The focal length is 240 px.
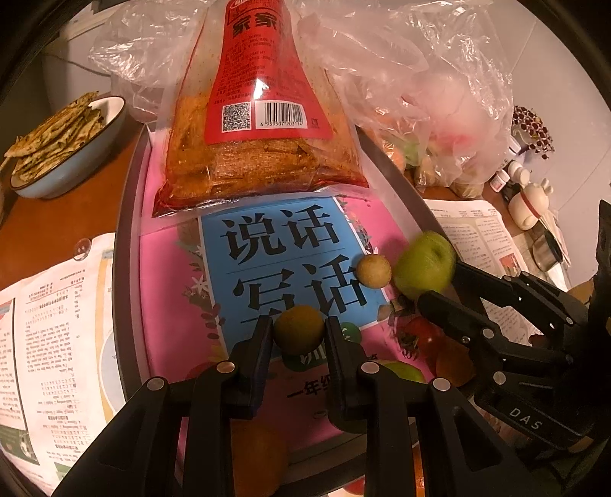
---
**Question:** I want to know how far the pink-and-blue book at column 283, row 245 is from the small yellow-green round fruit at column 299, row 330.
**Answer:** About 6.8 centimetres

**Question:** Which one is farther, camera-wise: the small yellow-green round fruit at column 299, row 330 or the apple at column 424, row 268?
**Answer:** The apple

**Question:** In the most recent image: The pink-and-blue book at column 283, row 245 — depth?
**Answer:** About 16.3 centimetres

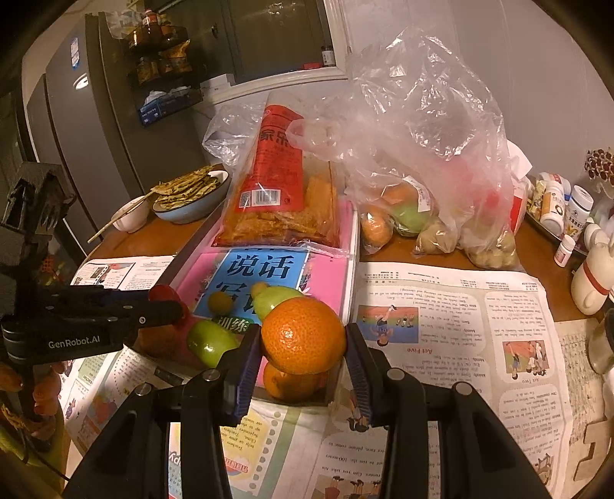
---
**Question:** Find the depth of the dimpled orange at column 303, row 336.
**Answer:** About 10.2 centimetres

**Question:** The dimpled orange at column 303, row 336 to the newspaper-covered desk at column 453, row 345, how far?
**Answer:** About 16.2 centimetres

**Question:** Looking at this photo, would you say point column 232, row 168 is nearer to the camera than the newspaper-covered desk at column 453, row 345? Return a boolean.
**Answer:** False

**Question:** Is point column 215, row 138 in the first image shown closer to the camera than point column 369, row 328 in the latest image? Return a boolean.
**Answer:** True

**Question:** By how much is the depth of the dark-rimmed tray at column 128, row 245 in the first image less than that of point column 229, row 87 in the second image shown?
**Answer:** 84.5 centimetres

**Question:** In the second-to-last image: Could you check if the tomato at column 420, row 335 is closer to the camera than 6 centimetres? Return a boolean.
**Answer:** False

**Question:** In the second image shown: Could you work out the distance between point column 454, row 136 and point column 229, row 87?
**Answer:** About 131.0 centimetres

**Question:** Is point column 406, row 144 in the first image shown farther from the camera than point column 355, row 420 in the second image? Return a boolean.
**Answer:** True

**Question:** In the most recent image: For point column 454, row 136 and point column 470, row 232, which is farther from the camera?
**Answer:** Point column 470, row 232

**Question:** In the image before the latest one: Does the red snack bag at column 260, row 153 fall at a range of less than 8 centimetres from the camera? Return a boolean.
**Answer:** False

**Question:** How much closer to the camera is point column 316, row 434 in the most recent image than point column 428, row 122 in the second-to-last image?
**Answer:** 4.7 centimetres

